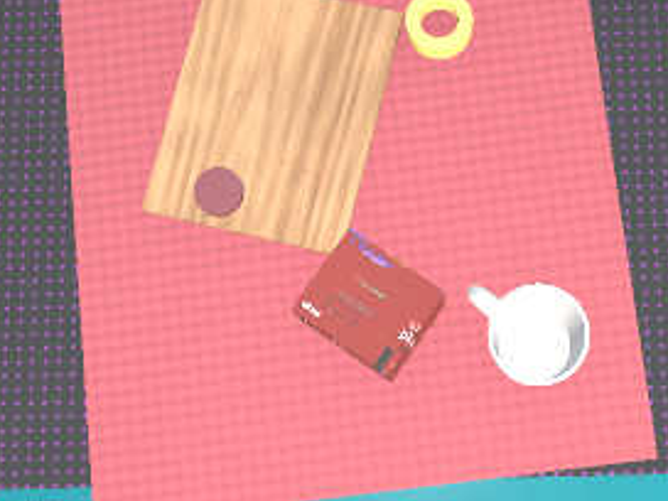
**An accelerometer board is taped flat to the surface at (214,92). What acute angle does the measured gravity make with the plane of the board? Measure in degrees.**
90 degrees.

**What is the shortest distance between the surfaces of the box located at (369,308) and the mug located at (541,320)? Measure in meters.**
0.018m.

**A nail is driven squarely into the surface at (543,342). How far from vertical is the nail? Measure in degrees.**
0 degrees.

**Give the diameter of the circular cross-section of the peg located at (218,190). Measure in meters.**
0.039m.

